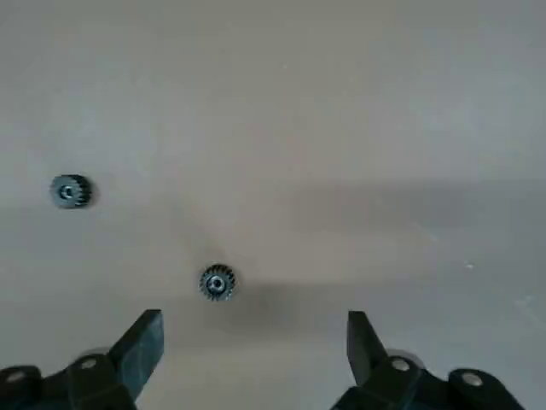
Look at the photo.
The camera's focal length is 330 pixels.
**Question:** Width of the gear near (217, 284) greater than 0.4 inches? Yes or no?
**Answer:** Yes.

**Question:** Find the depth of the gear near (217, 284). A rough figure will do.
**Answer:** Depth: 0.21 metres.

